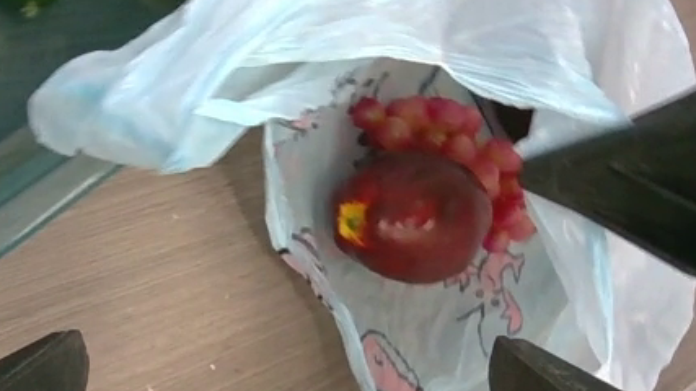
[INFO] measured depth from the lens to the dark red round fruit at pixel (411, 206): 359 millimeters
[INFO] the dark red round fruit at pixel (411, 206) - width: 84 millimeters
